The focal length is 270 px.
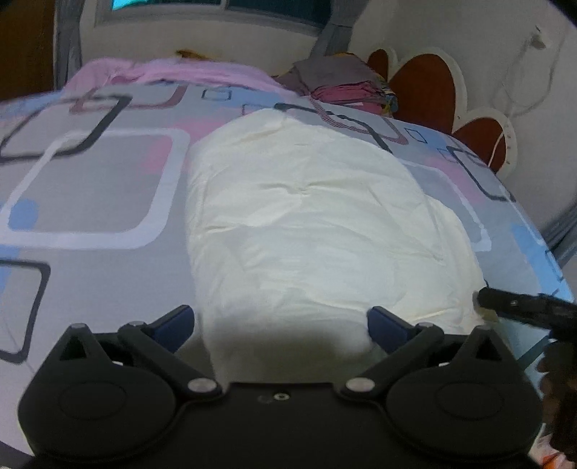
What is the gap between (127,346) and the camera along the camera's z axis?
0.077 meters

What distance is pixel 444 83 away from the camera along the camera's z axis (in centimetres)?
106.8

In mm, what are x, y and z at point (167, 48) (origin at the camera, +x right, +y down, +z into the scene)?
(-770, -1305, 1292)

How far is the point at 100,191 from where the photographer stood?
10.43 inches

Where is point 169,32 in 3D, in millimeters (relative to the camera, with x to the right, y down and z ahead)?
(-747, -1392, 1216)

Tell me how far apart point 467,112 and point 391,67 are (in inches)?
28.36

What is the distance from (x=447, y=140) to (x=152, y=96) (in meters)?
0.905

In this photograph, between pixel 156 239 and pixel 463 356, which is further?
pixel 156 239

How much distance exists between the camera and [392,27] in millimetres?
1390

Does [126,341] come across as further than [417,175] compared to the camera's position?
No

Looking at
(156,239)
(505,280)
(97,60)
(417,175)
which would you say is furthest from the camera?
(97,60)

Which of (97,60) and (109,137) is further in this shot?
(97,60)

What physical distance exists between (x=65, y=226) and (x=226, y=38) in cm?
179.3

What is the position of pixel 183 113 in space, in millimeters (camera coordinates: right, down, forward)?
(-186, -244, 428)

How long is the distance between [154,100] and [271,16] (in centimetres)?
156.6

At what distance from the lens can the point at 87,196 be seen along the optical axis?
0.254 metres

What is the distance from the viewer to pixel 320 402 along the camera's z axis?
0.183 feet

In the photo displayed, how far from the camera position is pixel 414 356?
73 mm

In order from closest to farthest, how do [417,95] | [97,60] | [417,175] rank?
[417,175]
[97,60]
[417,95]

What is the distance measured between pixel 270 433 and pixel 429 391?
3.9 centimetres

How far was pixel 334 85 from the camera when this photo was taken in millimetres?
1253

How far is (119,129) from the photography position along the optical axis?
0.356 meters

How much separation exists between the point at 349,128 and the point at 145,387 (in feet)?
2.002
